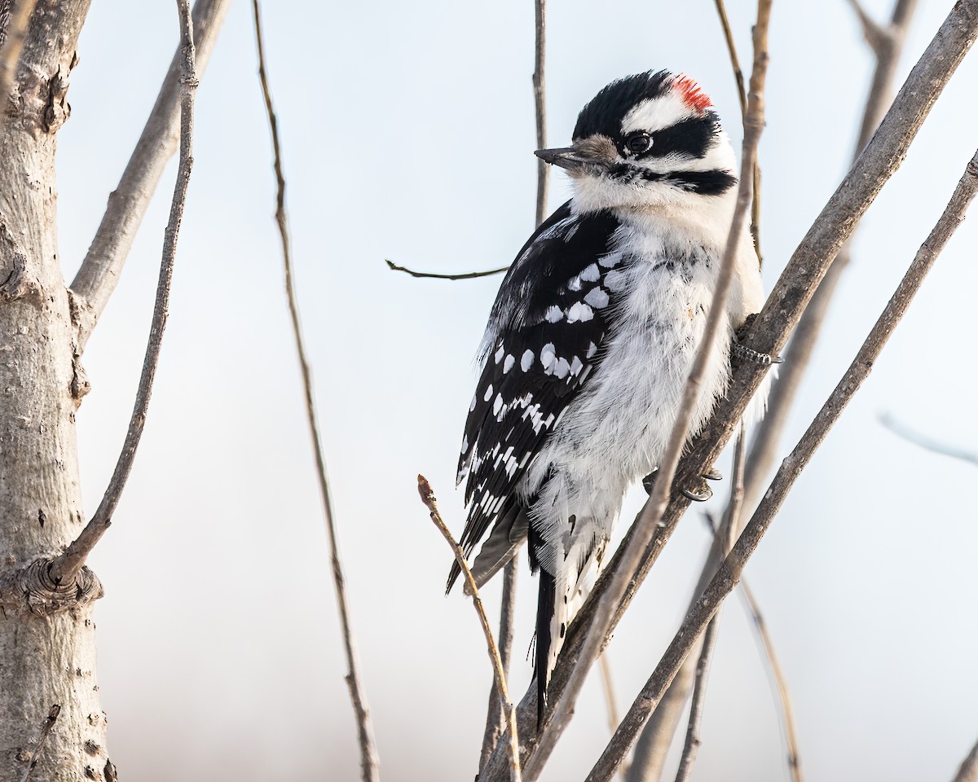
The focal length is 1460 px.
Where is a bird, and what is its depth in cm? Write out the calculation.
Pixel: (603, 339)
Opposite edges: (539, 715), (686, 80)
Span in the image = √((686 - 539)² + (715 - 80)²) = 652 px
Physical span ≈ 14.8 cm
Distance = focal length × physical span / span in the image = 1460 × 14.8 / 652 = 33.1 cm
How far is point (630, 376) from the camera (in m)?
0.32
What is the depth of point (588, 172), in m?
0.34
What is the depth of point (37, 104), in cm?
27.3
